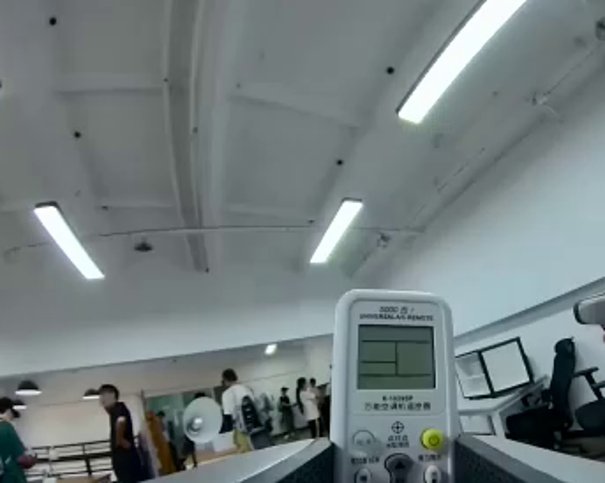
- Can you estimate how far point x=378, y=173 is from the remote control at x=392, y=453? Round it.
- 10 ft
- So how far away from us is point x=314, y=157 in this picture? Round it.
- 9 ft
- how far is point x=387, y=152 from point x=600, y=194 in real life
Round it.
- 7 ft
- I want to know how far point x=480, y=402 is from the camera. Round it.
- 5 ft
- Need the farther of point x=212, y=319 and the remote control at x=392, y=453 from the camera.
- point x=212, y=319
